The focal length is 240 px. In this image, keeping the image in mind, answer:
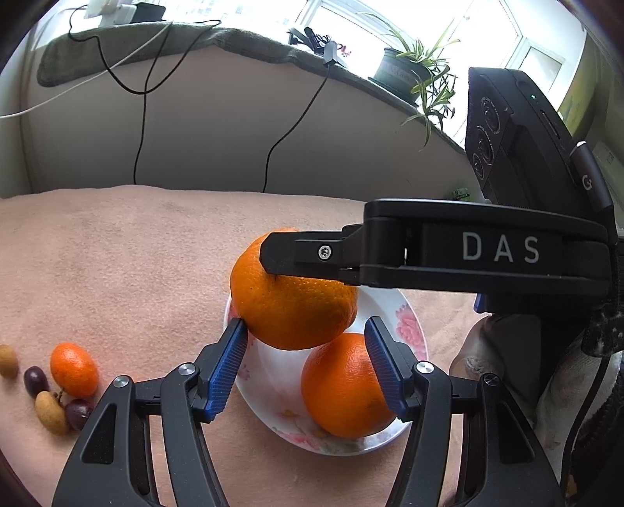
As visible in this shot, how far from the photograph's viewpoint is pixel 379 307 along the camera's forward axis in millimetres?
222

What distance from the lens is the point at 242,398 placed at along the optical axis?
13.9 cm

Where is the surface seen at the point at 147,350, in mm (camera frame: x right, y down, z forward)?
(-111, 63, 130)

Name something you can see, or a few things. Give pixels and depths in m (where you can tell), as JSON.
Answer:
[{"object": "small mandarin", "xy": [74, 369]}, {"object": "bowl", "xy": [409, 323], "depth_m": 0.210}, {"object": "potted plant", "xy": [413, 74]}]

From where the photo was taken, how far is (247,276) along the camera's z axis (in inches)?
4.46

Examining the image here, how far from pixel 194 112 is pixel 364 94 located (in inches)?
11.71

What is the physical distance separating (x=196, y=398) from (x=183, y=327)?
10.6 cm

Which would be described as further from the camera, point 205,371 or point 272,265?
point 272,265

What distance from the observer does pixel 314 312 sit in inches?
4.23

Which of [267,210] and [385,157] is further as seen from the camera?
[385,157]

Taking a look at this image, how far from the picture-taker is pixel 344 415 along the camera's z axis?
10.5cm

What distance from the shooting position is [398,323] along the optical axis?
212 millimetres

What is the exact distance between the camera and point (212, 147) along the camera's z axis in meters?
0.334

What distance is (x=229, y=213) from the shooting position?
0.810ft

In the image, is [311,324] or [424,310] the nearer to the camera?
[311,324]

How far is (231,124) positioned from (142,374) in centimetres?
34.9

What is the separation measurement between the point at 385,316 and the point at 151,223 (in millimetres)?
243

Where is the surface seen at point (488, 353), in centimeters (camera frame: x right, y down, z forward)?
(8.0, 4.2, 7.7)
